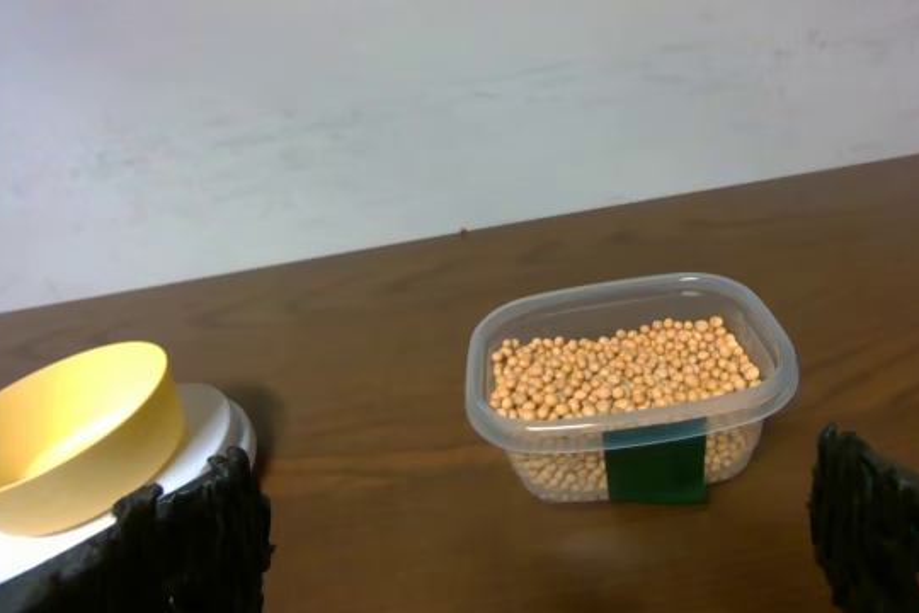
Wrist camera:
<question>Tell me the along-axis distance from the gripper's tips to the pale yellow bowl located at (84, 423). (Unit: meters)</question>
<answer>0.204 m</answer>
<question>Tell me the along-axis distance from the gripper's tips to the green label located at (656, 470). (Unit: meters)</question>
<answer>0.133 m</answer>
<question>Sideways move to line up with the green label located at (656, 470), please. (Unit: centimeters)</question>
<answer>6.2 cm right</answer>
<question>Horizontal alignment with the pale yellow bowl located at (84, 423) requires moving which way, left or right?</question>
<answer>left</answer>
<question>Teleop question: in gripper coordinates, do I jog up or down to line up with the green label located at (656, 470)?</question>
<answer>down</answer>
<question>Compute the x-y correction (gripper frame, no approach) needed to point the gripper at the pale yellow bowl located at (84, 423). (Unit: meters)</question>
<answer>0.274 m left and 0.137 m down</answer>
